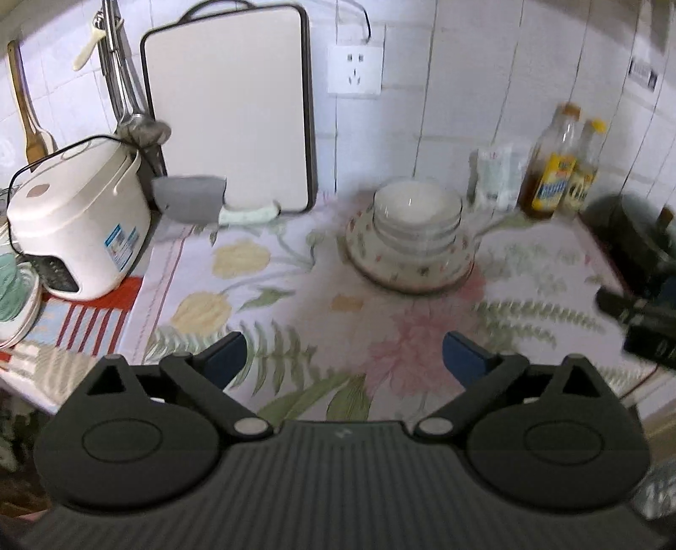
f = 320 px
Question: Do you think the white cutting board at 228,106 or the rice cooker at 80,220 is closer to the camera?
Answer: The rice cooker.

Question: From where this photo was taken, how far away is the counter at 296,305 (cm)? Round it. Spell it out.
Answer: Forty-four centimetres.

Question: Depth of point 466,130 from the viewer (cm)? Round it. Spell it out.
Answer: Fifty-one centimetres.

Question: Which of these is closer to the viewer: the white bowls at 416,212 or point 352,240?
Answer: The white bowls at 416,212.

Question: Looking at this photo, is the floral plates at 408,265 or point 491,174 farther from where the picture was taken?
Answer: Point 491,174.

